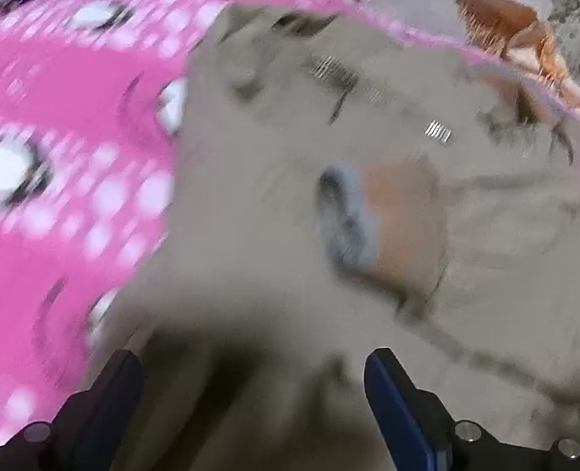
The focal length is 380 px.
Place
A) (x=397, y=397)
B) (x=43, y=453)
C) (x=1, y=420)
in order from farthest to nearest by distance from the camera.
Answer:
(x=1, y=420) → (x=397, y=397) → (x=43, y=453)

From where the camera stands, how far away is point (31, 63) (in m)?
0.204

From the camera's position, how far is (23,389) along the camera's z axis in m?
0.134

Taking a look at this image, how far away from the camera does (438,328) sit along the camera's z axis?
191mm

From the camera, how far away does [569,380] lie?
0.629 feet

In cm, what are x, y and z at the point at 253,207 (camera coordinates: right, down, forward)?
(-1.8, -1.4, 18.7)

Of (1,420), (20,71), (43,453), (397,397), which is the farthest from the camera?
(20,71)

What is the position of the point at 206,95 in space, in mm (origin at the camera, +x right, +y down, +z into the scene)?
(-42, -74, 188)

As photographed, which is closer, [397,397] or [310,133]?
[397,397]

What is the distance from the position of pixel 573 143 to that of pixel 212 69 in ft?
0.950

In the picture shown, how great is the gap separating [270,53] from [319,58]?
32 millimetres

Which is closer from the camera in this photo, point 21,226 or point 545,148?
point 21,226

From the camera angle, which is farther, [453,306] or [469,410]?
[453,306]

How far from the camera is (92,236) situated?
0.177 m

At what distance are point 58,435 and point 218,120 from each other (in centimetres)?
16.2

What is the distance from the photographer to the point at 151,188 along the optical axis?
0.653 feet

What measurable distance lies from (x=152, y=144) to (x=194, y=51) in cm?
6.0

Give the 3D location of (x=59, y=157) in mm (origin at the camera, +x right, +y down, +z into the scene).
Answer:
(-129, -46, 186)

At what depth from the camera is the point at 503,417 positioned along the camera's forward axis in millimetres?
174

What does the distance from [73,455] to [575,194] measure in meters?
0.372

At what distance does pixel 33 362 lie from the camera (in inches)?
5.60

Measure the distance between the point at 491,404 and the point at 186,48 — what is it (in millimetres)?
285

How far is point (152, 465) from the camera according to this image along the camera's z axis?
127mm
